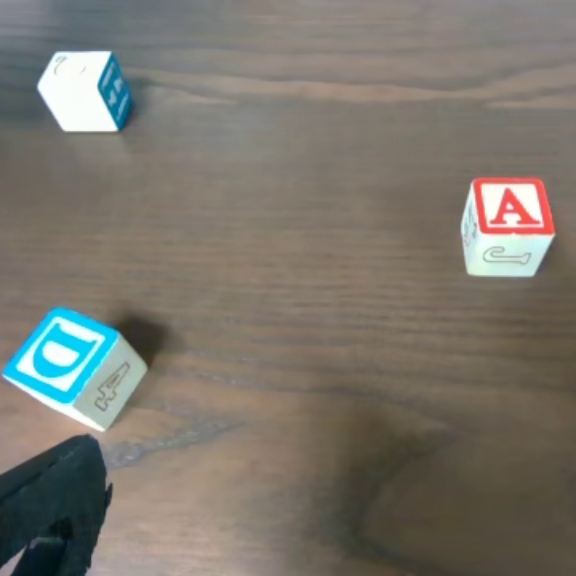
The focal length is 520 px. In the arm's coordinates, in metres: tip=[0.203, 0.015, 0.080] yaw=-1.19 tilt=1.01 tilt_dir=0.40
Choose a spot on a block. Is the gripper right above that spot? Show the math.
Block: at (509, 228)
Where the gripper would land: (356, 543)
Gap right in the image ≈ 0.061 m
Gap up in the image ≈ 0.108 m
Image right, in the arm's axes = (cos(yaw), sin(yaw)) = (cos(-1.19), sin(-1.19)) = (0.372, -0.928)
Image up, in the arm's axes = (-sin(yaw), cos(yaw)) = (0.928, 0.372)
Move = gap right × image right + gap up × image up = 0.061 × (0.372, -0.928) + 0.108 × (0.928, 0.372) = (0.123, -0.016) m
New position = tip + move = (0.203, 0.015) + (0.123, -0.016) = (0.326, -0.001) m
Length of the move = √(0.123² + (-0.016)²) = 0.124 m
Lined up (within 0.02 m)? 0.124 ≥ 0.02, so no
